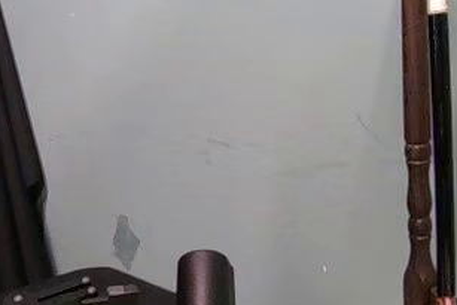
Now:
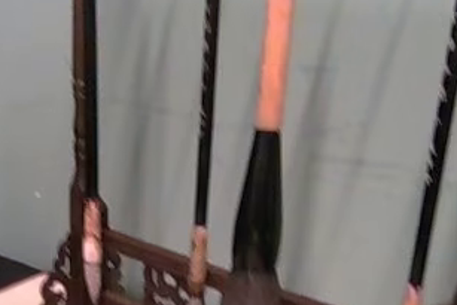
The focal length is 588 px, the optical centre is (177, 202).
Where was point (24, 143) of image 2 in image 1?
[306, 212]
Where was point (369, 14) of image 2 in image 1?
out of view
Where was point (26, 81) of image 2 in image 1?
[306, 143]
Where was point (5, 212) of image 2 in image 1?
[284, 287]
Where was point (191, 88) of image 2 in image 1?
out of view
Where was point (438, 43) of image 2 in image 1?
out of view
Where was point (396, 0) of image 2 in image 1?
out of view
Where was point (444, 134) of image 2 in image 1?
out of view
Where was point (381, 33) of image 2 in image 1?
out of view
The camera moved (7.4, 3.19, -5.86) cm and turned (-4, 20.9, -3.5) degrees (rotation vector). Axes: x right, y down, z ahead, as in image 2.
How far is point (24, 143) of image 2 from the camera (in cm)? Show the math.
Match in image 1: (306, 212)
Lens distortion: small
Without the rotation = (306, 212) rotated by (4, -20.9, 3.5) degrees = (89, 172)
Parallax in x = 89 − 24 = 65 px
Pixels from centre = 89 − 177 = -88 px
Depth = (focal length × move right − pixels from centre × move ahead) / parallax = (588 × 7.4 − (-88) × (-5.86)) / 65 = (4351.2 − 515.68) / 65 = 3835.52 / 65 = 59.0 cm
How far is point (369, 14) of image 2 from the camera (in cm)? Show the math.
Match in image 1: out of view, so can't triangulate
Depth ≈ 37.1 cm
